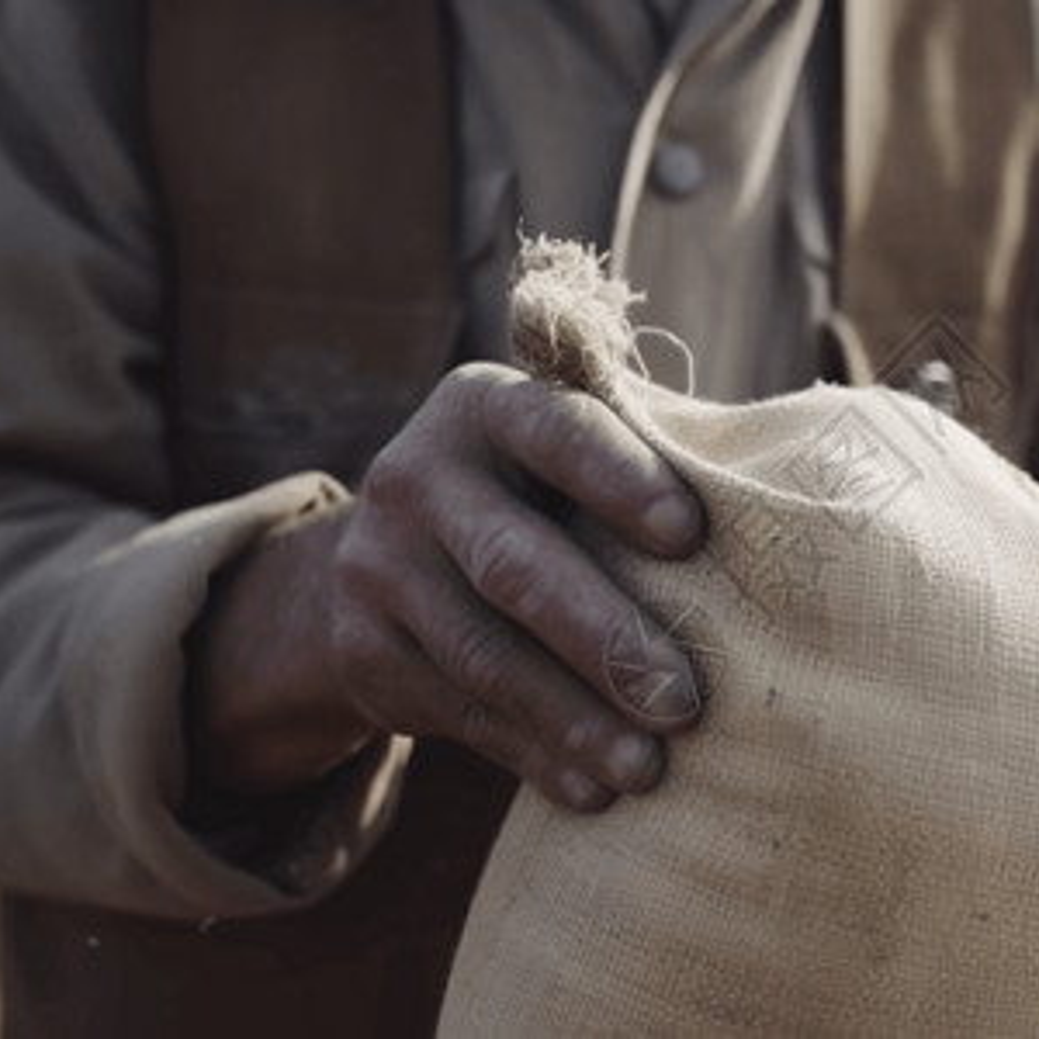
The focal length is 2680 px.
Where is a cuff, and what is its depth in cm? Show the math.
Location: (157, 742)
Edges: (147, 531), (251, 912)
Apparent size = sqrt((251 - 147)**2 + (912 - 531)**2) = 395 px
Actual size ~ 12.5 cm
Depth = focal length * actual size / apparent size = 2680 * 12.5 / 395 = 84.8 cm
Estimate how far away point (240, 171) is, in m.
0.92
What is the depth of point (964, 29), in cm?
100.0
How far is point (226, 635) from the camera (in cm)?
84.7
